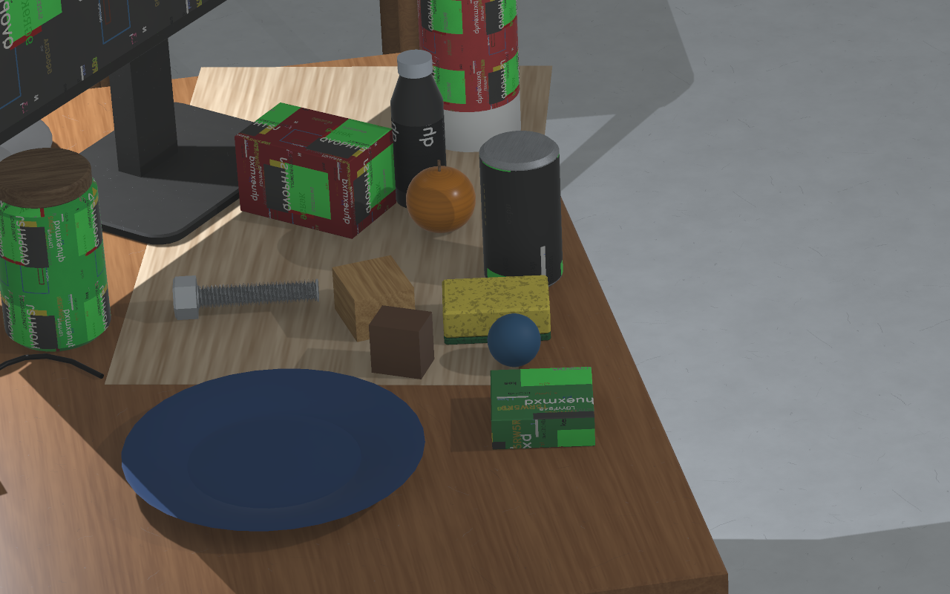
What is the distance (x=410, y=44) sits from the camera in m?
4.141

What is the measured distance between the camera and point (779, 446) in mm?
3997

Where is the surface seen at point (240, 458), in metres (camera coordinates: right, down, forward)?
(-0.181, 0.124, 2.734)

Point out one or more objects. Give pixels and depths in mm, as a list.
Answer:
- monitor [153,135]: 3132 mm
- sponge [490,304]: 2872 mm

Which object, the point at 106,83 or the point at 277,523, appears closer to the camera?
the point at 277,523

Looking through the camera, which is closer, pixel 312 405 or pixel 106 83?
pixel 312 405

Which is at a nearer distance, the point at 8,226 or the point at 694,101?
the point at 8,226

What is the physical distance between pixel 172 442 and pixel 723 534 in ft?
3.995

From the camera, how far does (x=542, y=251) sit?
2.928 metres

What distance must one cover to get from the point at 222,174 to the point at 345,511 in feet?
1.874

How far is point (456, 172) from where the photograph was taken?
3025 millimetres

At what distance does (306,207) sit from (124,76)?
201 millimetres

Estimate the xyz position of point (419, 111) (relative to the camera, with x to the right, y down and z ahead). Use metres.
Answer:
(-0.047, -0.158, 3.033)

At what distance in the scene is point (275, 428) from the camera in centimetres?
277.0

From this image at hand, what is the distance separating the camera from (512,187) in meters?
2.893

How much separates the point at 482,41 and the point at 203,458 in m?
0.561

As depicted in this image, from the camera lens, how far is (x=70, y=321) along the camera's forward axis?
2.877 m

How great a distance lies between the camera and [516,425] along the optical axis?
2727 mm
